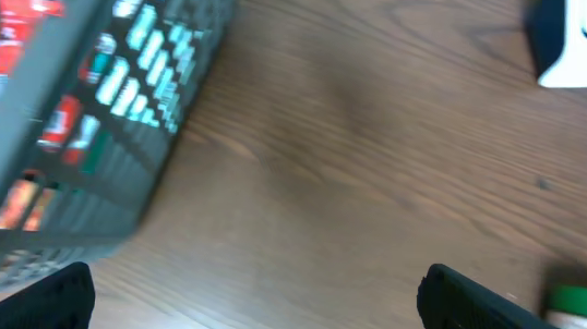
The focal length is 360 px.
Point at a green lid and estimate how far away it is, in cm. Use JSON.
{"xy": [573, 300], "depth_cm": 31.8}
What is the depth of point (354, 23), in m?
0.45
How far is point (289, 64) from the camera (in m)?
0.43
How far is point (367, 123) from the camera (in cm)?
40.9
